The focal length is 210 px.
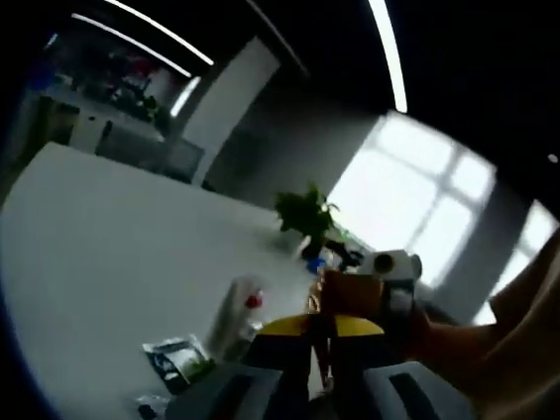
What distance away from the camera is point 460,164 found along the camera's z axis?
1745 millimetres

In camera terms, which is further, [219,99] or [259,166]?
[259,166]

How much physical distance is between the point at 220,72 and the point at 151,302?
270.7 centimetres

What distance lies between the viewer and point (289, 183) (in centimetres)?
283.9

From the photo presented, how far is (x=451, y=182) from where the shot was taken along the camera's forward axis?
1.791 metres

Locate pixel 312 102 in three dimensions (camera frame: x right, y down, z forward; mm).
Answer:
(445, -1663, 2920)

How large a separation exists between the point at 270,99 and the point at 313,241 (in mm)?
3067

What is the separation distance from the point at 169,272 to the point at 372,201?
2257mm

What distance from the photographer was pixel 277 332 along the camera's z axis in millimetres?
85

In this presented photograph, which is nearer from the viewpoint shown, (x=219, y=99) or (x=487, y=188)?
(x=487, y=188)

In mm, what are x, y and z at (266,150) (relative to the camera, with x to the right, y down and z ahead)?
(-228, -911, 3129)

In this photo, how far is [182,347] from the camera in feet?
0.948

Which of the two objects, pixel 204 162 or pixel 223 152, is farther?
pixel 223 152

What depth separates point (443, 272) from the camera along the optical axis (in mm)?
1672

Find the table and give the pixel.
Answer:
(95, 249)

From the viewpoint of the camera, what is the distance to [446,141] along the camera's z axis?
1.872 meters

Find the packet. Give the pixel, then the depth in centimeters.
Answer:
(177, 359), 25.8 centimeters

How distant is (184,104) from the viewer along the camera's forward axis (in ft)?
8.110

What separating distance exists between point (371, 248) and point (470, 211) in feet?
4.178
